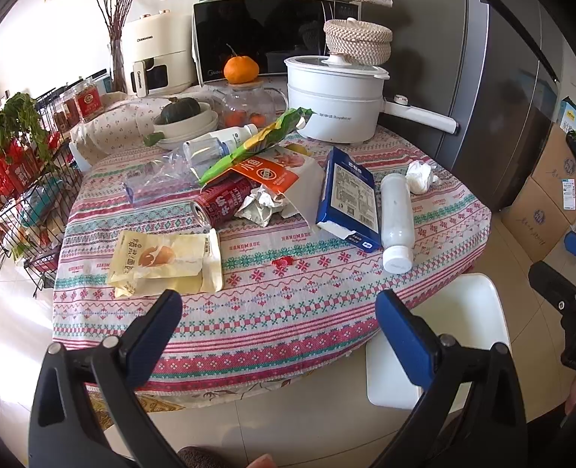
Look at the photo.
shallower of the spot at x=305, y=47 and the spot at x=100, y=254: the spot at x=100, y=254
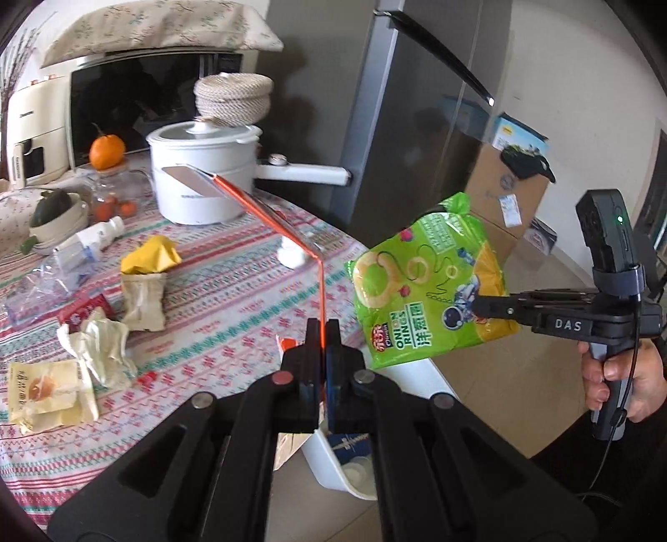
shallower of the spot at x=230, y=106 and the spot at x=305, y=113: the spot at x=230, y=106
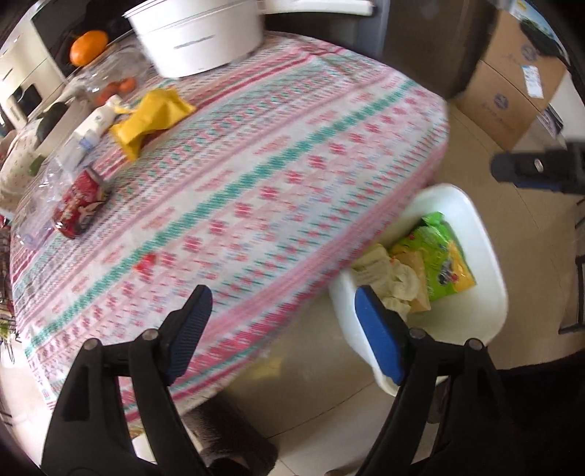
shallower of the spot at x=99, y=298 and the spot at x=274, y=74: the spot at x=99, y=298
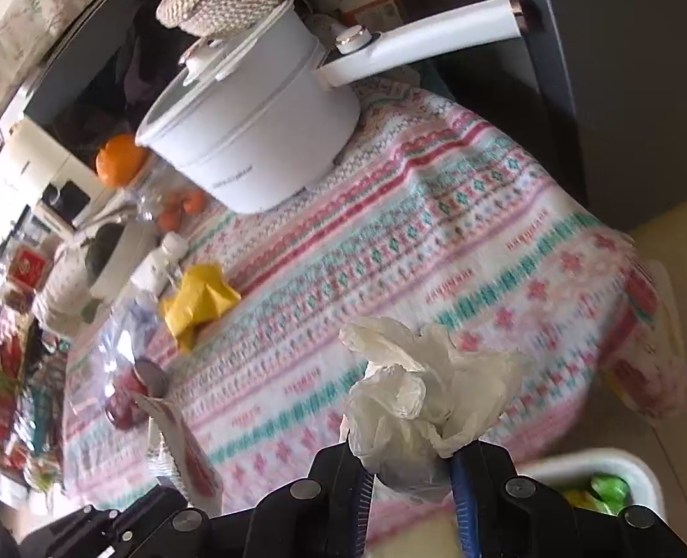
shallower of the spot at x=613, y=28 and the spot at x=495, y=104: the spot at x=613, y=28
